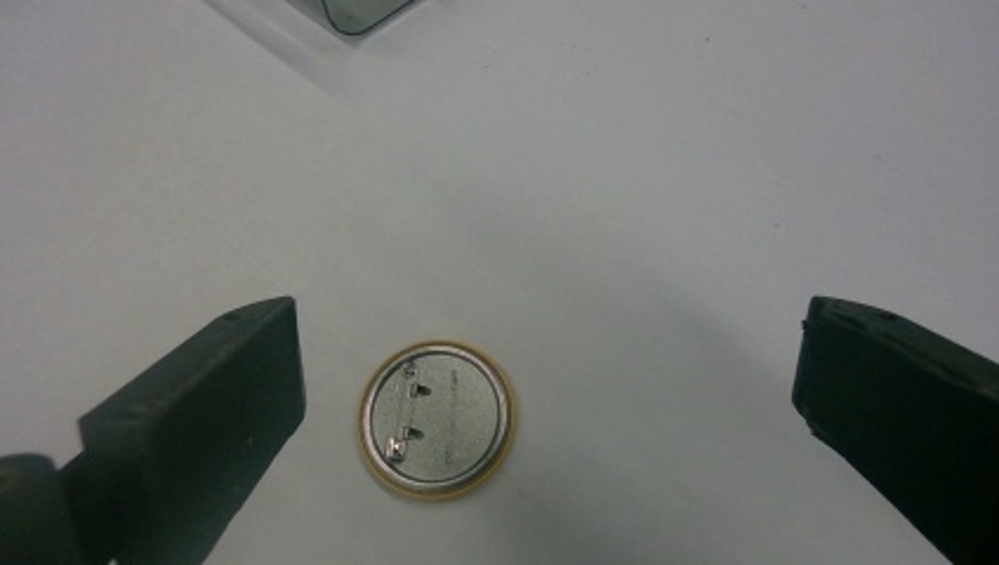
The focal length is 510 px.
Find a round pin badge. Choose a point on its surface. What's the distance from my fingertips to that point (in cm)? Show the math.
Where the fingertips would meet: pixel (539, 311), depth: about 11.2 cm
Round pin badge: pixel (434, 422), depth: about 14.6 cm
Ahead = object depth - fingertip depth = 14.6 - 11.2 = 3.4 cm
Right of the fingertips: about -2.7 cm
Down from the fingertips: about 3.4 cm
Straight-line distance = sqrt(ahead^2 + right^2 + down^2) = sqrt(3.4^2 + (-2.7)^2 + 3.4^2) = 5.5 cm
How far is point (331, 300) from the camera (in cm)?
16.4
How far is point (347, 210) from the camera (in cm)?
17.9
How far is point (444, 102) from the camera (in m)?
0.201
